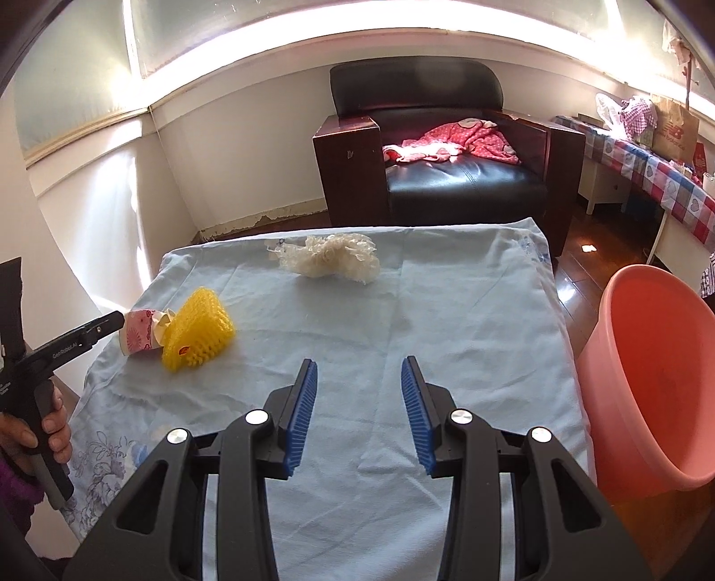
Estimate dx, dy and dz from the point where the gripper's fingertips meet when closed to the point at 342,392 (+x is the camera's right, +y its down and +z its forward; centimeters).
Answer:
(-1.3, 3.3, 6.0)

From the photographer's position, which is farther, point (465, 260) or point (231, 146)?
point (231, 146)

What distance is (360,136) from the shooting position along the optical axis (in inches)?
24.91

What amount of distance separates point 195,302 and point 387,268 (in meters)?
0.20

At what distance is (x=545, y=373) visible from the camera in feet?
0.52

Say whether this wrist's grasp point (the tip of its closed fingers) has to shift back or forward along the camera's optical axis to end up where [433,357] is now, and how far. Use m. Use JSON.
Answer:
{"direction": "forward", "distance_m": 0.067}

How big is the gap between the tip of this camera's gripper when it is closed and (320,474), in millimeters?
82

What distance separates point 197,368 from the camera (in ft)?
0.73

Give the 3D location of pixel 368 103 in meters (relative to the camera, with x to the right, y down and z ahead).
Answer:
(0.039, -0.824, 0.981)

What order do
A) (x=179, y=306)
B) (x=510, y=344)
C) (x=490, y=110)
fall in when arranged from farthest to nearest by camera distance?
(x=490, y=110) → (x=179, y=306) → (x=510, y=344)

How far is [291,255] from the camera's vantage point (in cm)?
27.2

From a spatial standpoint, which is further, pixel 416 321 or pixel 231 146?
pixel 231 146

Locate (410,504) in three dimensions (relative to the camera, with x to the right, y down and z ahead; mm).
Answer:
(30, 121, 122)

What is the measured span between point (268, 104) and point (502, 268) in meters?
1.36

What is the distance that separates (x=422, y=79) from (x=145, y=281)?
5.171 ft

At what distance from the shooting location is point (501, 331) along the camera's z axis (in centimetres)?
19.9

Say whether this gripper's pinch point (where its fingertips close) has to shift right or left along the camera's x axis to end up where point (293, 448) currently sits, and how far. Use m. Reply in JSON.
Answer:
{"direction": "left", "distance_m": 0.021}

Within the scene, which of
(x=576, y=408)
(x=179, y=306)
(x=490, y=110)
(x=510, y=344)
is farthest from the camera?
(x=490, y=110)

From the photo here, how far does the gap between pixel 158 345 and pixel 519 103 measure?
5.916 ft

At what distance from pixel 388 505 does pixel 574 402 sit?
13.4 centimetres

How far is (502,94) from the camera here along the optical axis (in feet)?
3.03

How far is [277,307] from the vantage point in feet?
0.87

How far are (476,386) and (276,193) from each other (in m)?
1.53

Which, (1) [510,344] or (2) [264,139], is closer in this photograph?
(1) [510,344]

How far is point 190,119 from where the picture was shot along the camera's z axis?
1.03 m

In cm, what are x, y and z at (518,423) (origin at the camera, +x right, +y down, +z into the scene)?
(10.3, 8.4, 14.2)

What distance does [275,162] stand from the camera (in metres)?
1.31
